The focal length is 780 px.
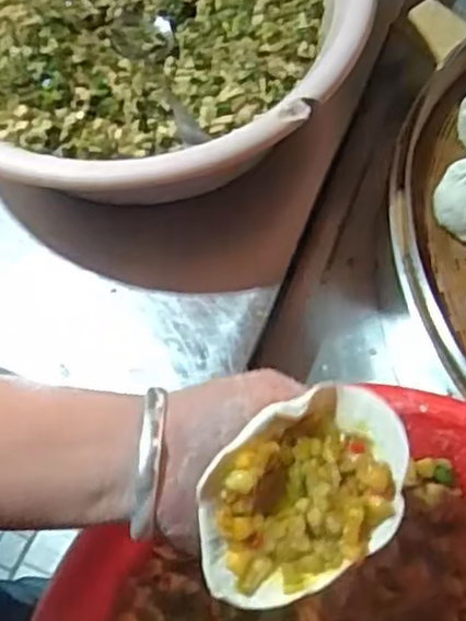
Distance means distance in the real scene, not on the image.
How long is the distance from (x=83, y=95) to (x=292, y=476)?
327mm

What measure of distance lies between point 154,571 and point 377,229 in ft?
1.177

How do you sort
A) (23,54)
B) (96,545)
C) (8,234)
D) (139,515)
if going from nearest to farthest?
1. (139,515)
2. (96,545)
3. (23,54)
4. (8,234)

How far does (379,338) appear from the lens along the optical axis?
25.28 inches

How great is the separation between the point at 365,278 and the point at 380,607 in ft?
0.946

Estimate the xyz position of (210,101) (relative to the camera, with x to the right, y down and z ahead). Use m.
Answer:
(-0.016, -0.151, 0.557)

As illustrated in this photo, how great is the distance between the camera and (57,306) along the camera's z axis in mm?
583

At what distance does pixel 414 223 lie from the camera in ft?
1.912

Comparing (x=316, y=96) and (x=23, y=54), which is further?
(x=23, y=54)

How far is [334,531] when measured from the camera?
0.343m

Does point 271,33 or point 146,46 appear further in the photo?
point 146,46

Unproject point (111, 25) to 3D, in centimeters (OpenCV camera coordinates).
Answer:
(-9.8, -23.1, 62.5)

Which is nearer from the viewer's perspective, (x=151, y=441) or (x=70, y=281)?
(x=151, y=441)

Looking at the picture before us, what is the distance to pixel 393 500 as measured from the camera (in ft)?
1.146

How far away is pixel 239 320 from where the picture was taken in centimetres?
57.1

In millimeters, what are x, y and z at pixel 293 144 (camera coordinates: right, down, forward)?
(48, -130, 605)

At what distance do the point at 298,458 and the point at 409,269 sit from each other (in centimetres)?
25.3

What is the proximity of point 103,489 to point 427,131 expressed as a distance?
0.431 m

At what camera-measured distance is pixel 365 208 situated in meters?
0.668

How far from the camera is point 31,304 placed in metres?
0.587

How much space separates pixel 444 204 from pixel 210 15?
0.813 ft

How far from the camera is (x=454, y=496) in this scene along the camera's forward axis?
0.442 metres

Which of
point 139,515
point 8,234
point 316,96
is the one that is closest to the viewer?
point 139,515
